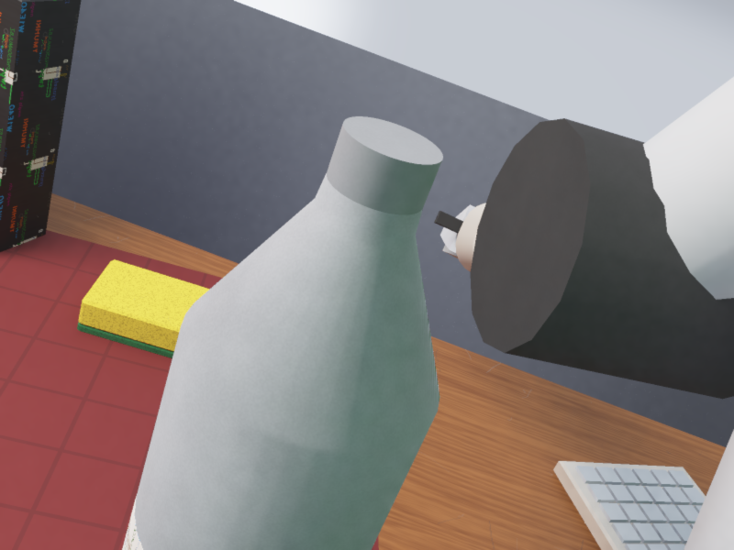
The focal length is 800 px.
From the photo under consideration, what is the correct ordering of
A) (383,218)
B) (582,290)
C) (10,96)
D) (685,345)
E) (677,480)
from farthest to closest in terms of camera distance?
1. (677,480)
2. (10,96)
3. (685,345)
4. (582,290)
5. (383,218)

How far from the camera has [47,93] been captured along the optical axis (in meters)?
0.612

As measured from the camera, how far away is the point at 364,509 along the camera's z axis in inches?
9.74

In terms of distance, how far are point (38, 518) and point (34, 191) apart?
0.991 ft

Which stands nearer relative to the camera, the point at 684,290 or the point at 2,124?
the point at 684,290

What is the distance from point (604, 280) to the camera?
32.1 centimetres

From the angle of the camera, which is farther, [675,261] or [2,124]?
[2,124]

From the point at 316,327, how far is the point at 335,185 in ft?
0.132

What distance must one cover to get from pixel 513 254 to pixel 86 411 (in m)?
0.319

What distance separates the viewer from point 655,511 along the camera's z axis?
61.3cm

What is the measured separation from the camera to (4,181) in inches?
24.23

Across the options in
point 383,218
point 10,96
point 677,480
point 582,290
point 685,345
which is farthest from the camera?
point 677,480

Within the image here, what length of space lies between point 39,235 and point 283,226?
0.515 meters

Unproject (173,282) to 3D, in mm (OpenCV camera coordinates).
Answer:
(-156, 6, 645)

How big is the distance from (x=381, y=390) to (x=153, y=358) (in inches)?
16.00

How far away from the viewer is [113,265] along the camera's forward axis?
2.092 feet

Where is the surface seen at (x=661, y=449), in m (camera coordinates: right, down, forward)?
(0.268, 0.159, 0.723)

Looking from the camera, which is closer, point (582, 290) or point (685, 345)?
point (582, 290)

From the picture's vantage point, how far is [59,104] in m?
0.630

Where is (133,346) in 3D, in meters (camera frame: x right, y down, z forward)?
(-0.177, 0.055, 0.603)

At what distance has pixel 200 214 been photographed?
2395 millimetres

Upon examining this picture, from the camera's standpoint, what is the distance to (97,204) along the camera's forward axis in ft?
7.379

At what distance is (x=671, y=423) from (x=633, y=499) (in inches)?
69.80
